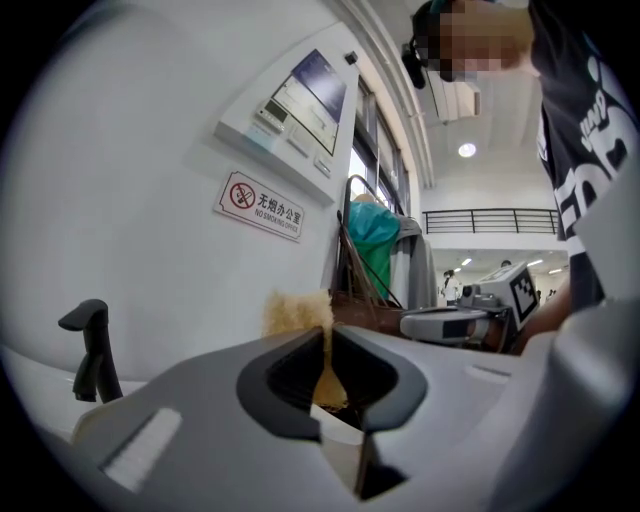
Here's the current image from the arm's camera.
From where the picture was taken, the spot at pixel <301, 244> is about four hundred seventy-four millimetres away.
When the spot at pixel <200, 303> and the spot at pixel <335, 205> are compared by distance to the camera, the closer is the spot at pixel <200, 303>.
The distance between the lens and the spot at pixel <339, 220> is five hundred forty-seven millimetres.
Along the optical axis, the spot at pixel <289, 199> is offset behind the spot at pixel <205, 226> by one hundred seventy millimetres.
As the crow flies, the spot at pixel <205, 226> to the spot at pixel <301, 244> is two hundred seventy-five millimetres.
From the lens, the spot at pixel <244, 290> is about three hundred thirty-five millimetres away.
